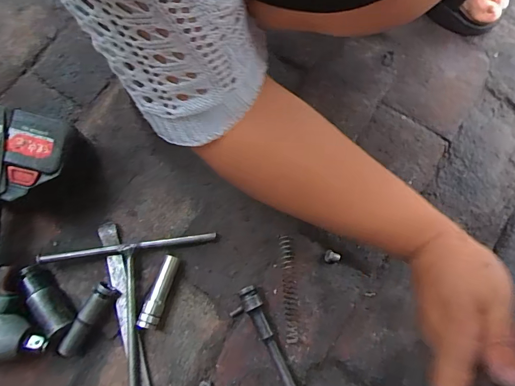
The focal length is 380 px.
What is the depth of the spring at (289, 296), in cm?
42.7
